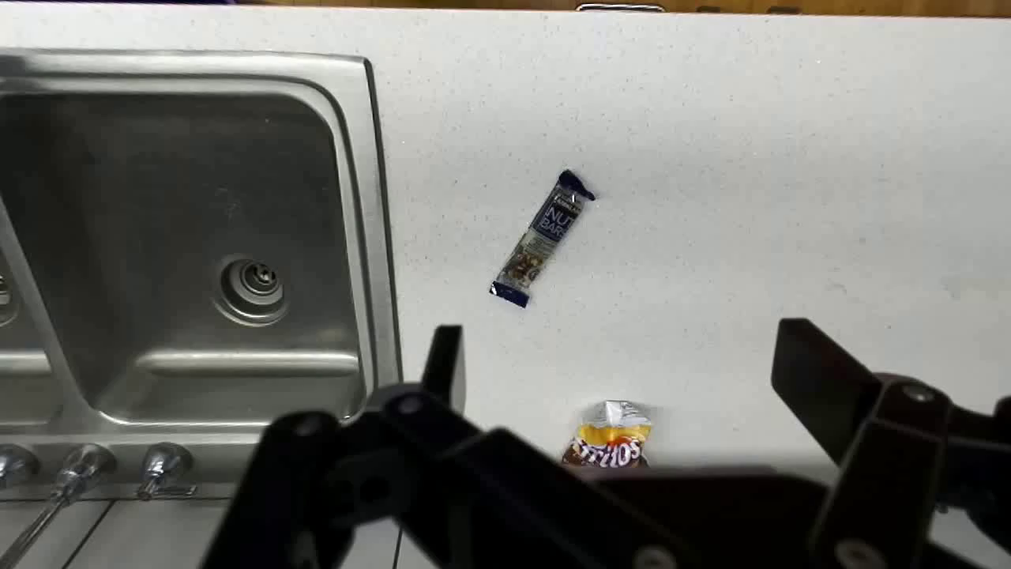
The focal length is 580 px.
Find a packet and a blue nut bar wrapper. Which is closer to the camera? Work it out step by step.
Packet: at (605, 447), depth ≈ 74.7 cm
Blue nut bar wrapper: at (556, 216), depth ≈ 61.8 cm
Comparison: 61.8 < 74.7
Closer to the camera: blue nut bar wrapper
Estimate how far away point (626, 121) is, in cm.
58.9
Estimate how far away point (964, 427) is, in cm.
10.9
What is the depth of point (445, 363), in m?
0.14
